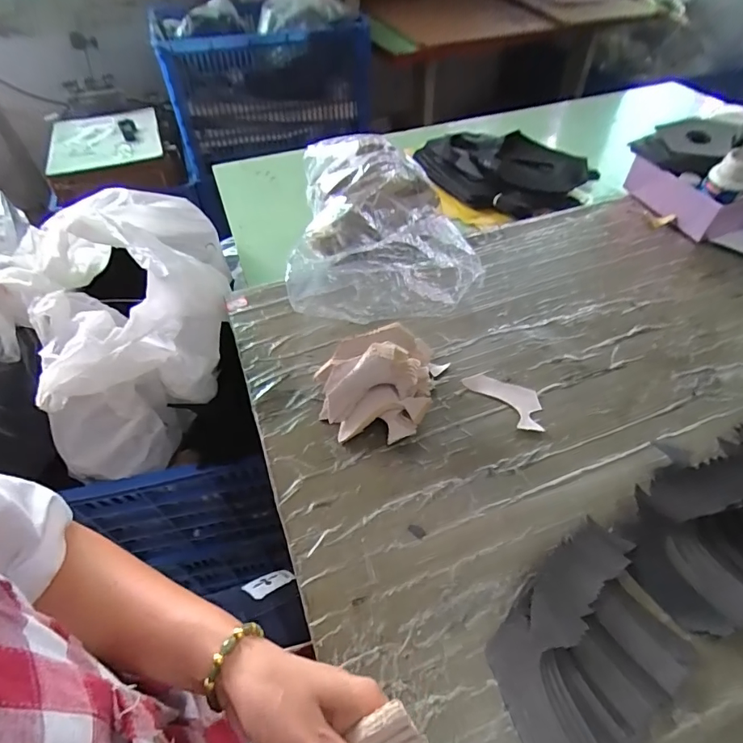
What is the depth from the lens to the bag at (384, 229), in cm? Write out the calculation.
Edge pixels: (285, 271), (483, 271)
Physical size across the line of sight ~ 28.3 cm
Apparent size = 483 - 285 = 198 px
Focal length ~ 460 px
Depth = focal length * physical size / apparent size = 460 * 28.3 / 198 = 65.7 cm
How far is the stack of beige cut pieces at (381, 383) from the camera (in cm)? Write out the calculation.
Edge pixels: (314, 374), (442, 373)
Physical size across the line of sight ~ 13.7 cm
Apparent size = sqrt((442 - 314)**2 + (374 - 373)**2) = 128 px
Depth = focal length * physical size / apparent size = 460 * 13.7 / 128 = 49.2 cm
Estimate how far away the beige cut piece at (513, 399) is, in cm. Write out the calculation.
Edge pixels: (473, 375), (544, 432)
Physical size across the line of sight ~ 10.0 cm
Apparent size = sqrt((544 - 473)**2 + (432 - 375)**2) = 91 px
Depth = focal length * physical size / apparent size = 460 * 10.0 / 91 = 50.5 cm
